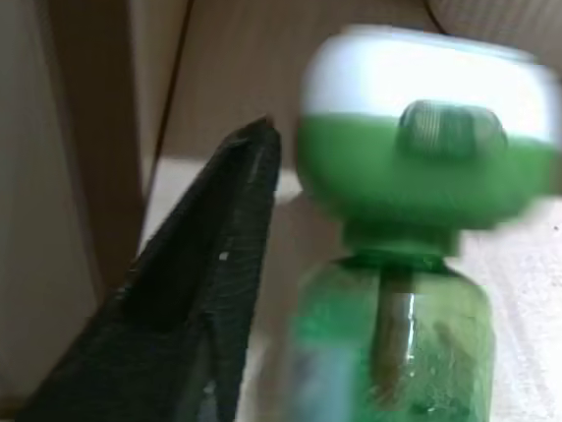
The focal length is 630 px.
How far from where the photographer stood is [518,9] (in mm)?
247

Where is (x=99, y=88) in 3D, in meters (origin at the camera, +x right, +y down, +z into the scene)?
(-0.045, -0.031, 0.170)

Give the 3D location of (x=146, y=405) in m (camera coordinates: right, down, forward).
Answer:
(-0.013, 0.020, 0.069)

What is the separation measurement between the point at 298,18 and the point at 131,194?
0.12 meters

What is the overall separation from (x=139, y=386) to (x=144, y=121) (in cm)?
13.0

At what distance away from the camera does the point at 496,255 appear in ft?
0.69

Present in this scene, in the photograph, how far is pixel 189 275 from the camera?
85 mm

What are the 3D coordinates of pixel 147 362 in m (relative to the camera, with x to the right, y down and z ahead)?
(-0.014, 0.016, 0.074)

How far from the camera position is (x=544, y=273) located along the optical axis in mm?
205

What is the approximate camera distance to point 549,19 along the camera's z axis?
244 millimetres

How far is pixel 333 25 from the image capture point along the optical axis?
280 mm

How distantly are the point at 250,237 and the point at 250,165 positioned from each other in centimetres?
1.2

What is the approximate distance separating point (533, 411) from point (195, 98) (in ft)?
0.52

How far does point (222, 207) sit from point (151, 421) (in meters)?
0.04

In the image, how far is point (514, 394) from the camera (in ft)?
0.58

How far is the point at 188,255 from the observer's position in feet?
0.29

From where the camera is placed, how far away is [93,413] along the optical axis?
0.07 meters
